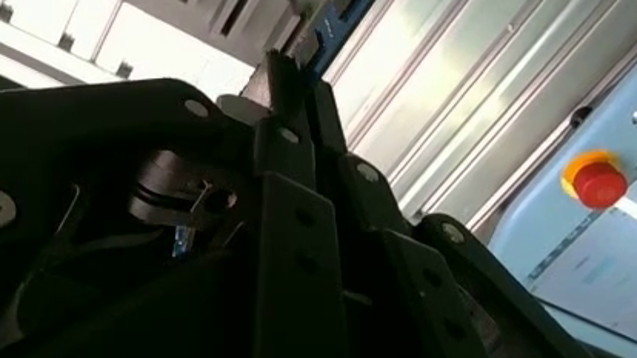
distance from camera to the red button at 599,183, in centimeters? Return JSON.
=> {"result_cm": 37.5}
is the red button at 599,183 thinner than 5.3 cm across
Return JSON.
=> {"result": true}
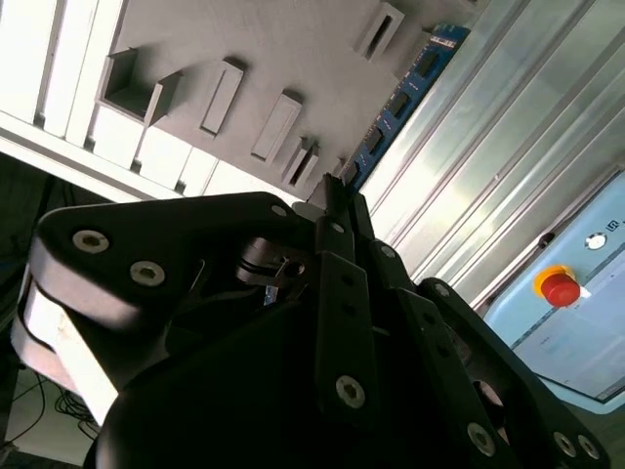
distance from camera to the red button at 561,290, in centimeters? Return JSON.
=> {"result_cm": 33.2}
